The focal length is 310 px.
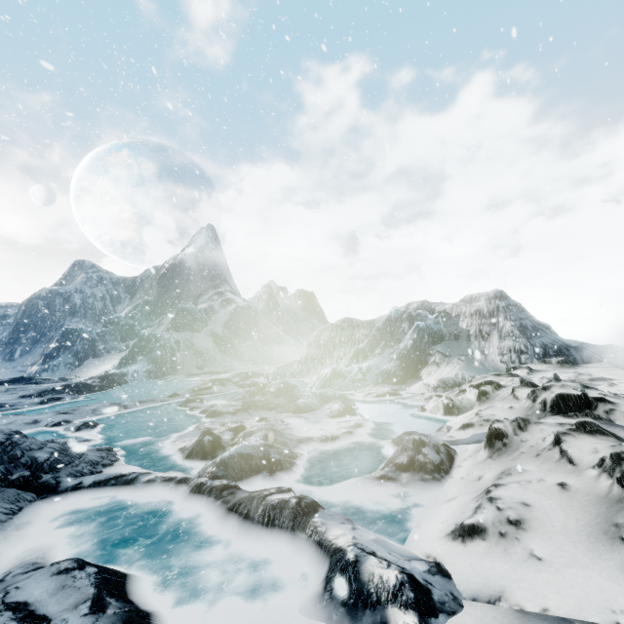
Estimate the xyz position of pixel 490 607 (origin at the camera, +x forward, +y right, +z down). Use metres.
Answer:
(2.83, 1.63, 2.69)

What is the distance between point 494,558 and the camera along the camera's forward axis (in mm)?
3328

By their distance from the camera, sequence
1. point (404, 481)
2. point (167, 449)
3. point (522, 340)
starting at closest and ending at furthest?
point (404, 481), point (167, 449), point (522, 340)

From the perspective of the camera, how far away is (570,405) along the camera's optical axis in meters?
6.82

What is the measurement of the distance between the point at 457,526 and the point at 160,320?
59.4m

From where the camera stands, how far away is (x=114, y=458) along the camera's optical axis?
309 inches

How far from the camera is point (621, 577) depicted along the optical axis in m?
2.73

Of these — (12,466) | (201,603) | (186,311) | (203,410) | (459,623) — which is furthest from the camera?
(186,311)

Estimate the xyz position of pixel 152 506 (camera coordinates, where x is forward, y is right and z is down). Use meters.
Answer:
(5.81, -2.97, 3.62)

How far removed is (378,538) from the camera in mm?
4121

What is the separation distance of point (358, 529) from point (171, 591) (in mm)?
2432

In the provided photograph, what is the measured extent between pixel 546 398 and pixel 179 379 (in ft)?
106

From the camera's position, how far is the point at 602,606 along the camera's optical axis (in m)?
2.59

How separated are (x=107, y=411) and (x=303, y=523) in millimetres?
14440

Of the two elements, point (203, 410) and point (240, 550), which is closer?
point (240, 550)

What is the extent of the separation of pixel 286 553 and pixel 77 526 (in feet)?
12.3

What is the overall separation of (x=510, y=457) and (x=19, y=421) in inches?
683

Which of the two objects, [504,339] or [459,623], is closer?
[459,623]

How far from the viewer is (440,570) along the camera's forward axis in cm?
331

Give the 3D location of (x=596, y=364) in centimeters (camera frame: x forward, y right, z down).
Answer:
(1530, 1393, 256)

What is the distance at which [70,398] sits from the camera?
21.5 meters

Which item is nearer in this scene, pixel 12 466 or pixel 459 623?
pixel 459 623

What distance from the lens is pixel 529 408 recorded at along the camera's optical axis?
304 inches
